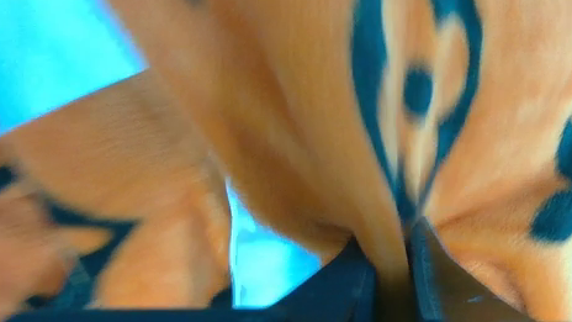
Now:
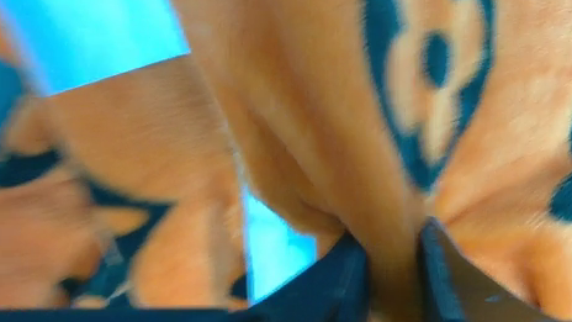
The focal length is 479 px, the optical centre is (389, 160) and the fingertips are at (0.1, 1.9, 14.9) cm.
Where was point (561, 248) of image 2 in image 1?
[545, 268]
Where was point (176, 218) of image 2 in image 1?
[143, 236]
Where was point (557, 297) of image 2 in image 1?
[543, 312]
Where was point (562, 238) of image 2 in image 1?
[546, 258]
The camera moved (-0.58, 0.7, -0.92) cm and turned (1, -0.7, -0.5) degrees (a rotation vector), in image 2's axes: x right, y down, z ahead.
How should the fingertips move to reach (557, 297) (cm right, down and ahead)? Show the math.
In image 1: (543, 312)
Lens distortion: small
Corrected for the turn = (543, 312) rotated by (-1, 0.7, 0.5) degrees = (549, 323)
Shift in y = 323 - 297 = 26 px
Pixels from centre = 323 - 160 = 163 px
Depth = (focal length * move down - pixels from centre * move ahead) / shift = (479 * 0.7 - 163 * (-0.92)) / 26 = (335.3 - (-149.96)) / 26 = 485.26 / 26 = 18.7 cm
Right of the camera ≈ 6.7 cm
Down from the camera ≈ 5.4 cm
Offset = (right, down, depth) - fingertips = (6.7, 5.4, 18.7) - (0.1, 1.9, 14.9) = (6.6, 3.5, 3.8) cm
Between the fingers? no
